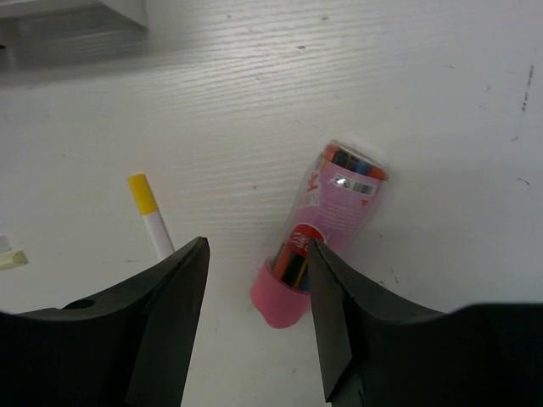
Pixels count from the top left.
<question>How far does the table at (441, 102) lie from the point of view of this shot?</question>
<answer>21 cm</answer>
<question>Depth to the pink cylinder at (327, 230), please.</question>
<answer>20 cm</answer>
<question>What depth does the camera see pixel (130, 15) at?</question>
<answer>20 cm</answer>
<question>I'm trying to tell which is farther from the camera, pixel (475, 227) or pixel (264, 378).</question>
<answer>Pixel (264, 378)</answer>
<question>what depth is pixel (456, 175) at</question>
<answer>22 cm</answer>
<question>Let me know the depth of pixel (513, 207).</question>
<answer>22 cm</answer>
